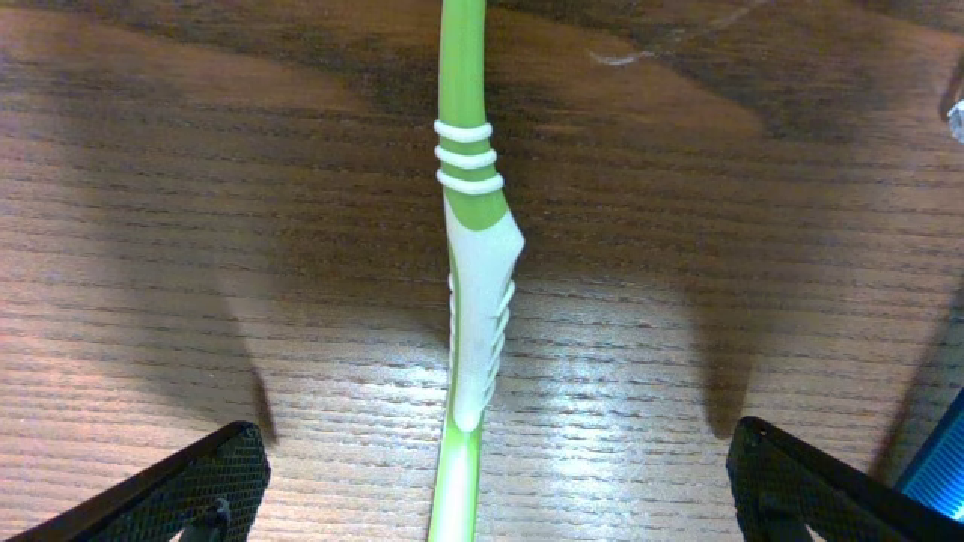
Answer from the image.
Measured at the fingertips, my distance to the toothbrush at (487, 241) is 4.5 cm.
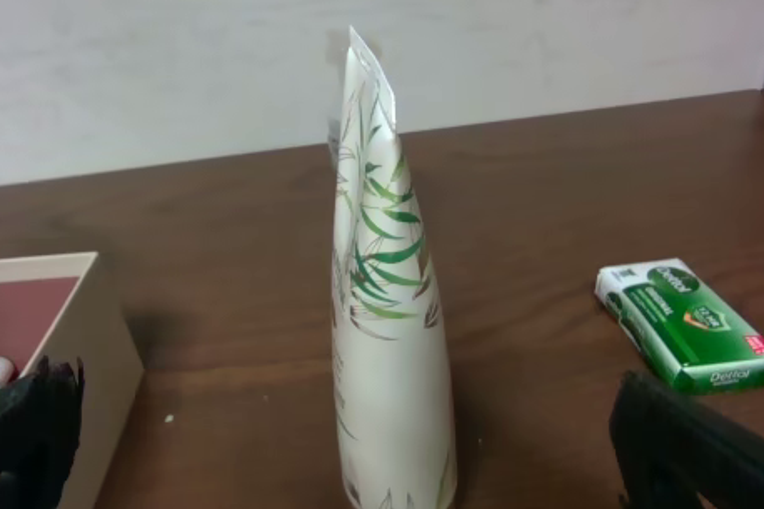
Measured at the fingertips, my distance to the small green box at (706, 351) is 26.0 cm.
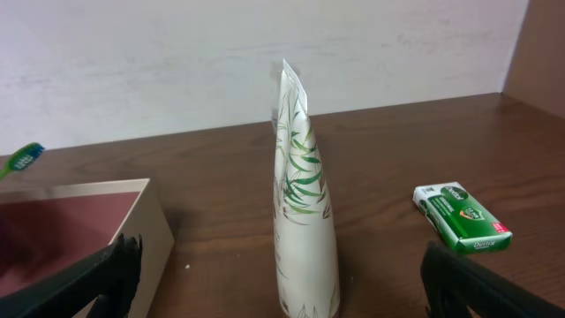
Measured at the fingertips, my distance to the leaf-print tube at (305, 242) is 8.7 cm.
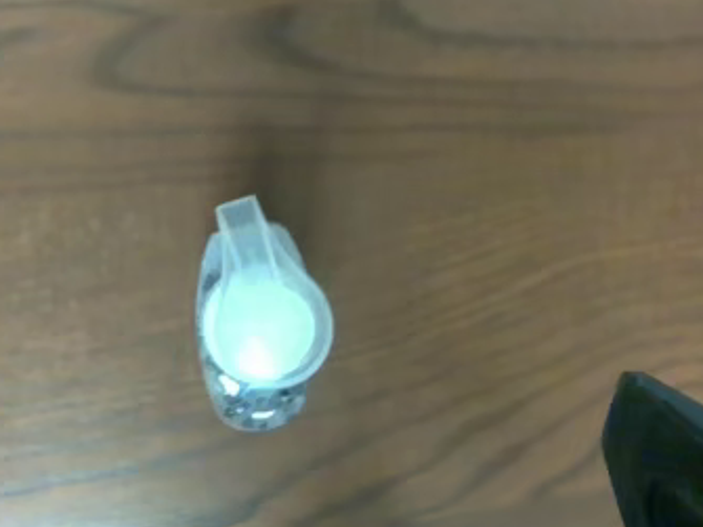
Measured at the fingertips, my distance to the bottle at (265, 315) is 13.5 cm.
